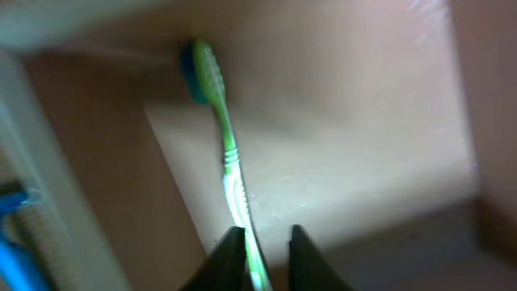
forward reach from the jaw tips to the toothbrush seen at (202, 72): 62 millimeters
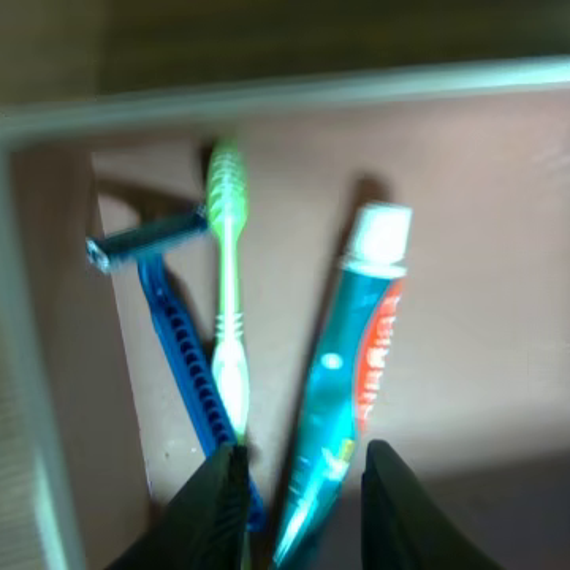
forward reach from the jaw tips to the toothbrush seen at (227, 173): 90 millimeters
